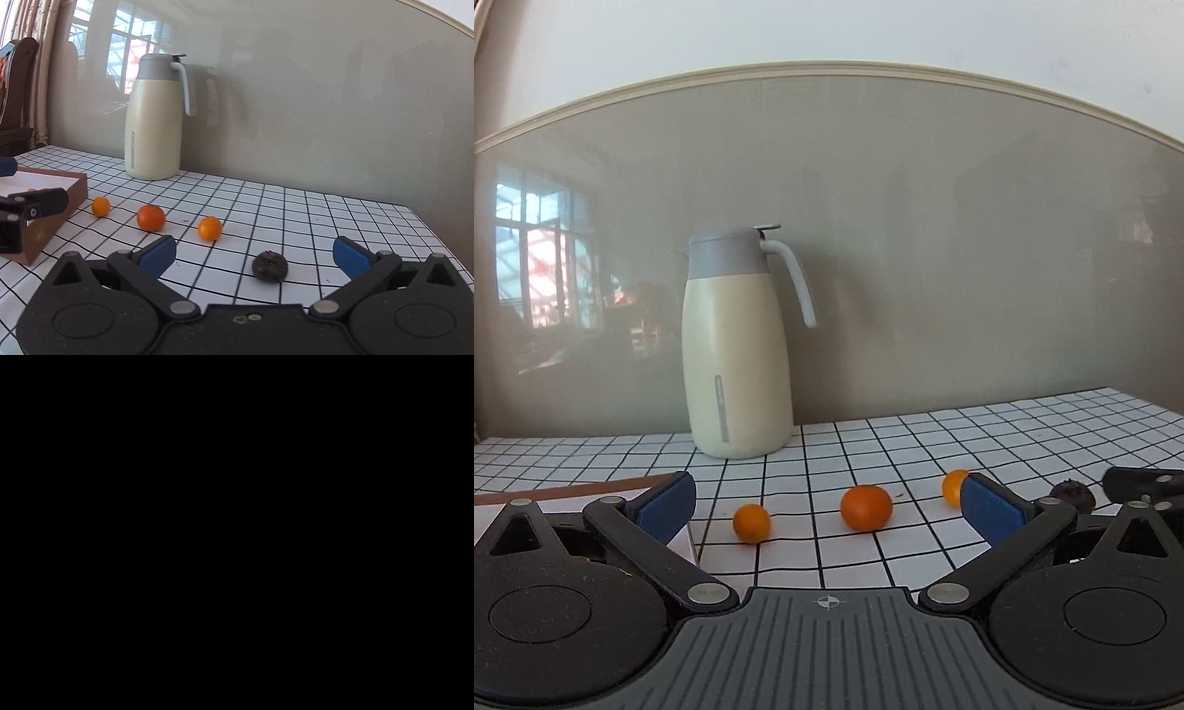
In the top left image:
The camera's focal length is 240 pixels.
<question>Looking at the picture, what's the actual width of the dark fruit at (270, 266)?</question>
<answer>~44mm</answer>
